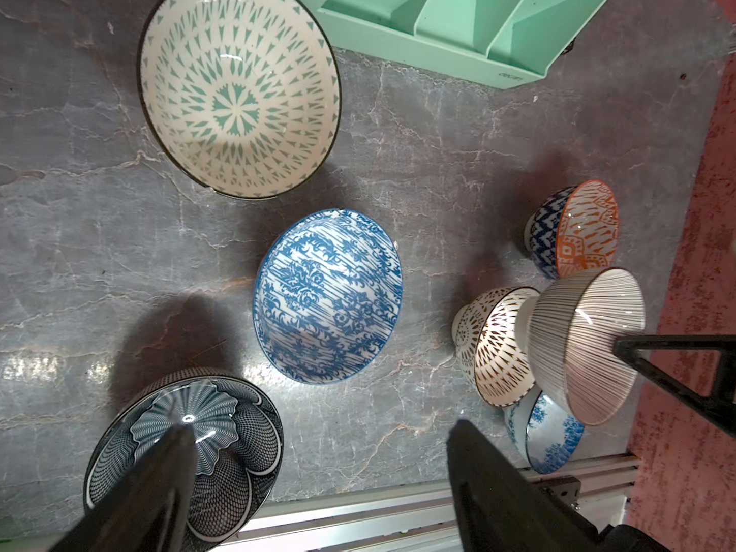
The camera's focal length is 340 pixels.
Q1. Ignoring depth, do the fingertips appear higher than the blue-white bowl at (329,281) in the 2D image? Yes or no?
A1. No.

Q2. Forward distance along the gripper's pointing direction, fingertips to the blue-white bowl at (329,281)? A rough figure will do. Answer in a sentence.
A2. Looking down the gripper's axis, the fingertips are behind the blue-white bowl at (329,281) by 18 cm.

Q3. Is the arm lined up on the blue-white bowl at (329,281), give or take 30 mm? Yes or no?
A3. no

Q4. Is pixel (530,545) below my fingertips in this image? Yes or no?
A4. Yes.

